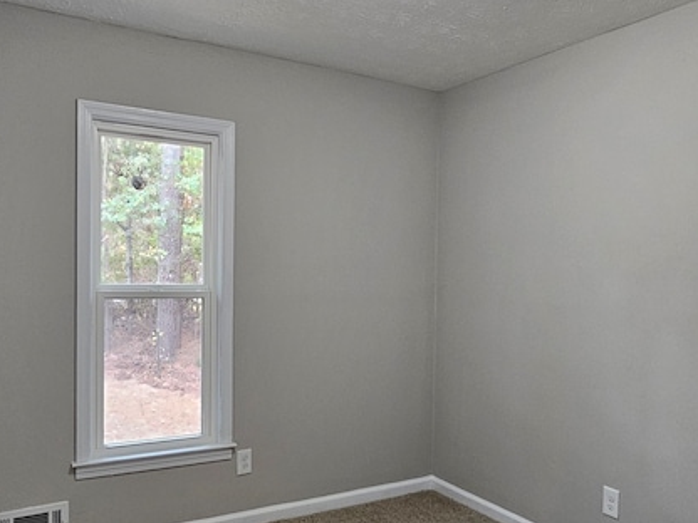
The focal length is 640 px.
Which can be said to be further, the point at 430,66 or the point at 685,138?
the point at 430,66

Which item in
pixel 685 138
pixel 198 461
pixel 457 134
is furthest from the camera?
pixel 457 134

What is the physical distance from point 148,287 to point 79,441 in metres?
0.76

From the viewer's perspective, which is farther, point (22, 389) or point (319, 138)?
point (319, 138)

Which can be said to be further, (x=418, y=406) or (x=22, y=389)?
(x=418, y=406)

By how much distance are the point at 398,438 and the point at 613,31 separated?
7.97ft

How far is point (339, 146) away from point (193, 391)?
1.53 m

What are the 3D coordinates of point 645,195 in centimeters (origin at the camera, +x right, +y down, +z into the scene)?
(126, -28, 275)

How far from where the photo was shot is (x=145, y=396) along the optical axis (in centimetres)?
309

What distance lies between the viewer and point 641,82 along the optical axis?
278 centimetres

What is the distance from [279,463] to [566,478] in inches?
57.6

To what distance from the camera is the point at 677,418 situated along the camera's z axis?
2.58 metres

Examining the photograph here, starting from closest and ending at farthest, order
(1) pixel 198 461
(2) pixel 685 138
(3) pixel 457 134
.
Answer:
(2) pixel 685 138 → (1) pixel 198 461 → (3) pixel 457 134

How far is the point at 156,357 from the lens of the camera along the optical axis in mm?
3122

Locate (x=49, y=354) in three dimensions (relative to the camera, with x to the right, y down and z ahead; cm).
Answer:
(-132, 41, 283)

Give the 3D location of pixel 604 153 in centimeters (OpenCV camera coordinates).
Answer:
(116, -49, 293)

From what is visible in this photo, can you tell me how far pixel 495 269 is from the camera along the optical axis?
3.49 meters

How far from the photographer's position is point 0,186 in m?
2.74

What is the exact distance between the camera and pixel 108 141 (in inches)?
119

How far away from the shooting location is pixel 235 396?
10.7ft

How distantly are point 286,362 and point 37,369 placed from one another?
120 centimetres

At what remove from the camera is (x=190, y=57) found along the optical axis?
10.4 ft

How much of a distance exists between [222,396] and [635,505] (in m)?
1.98
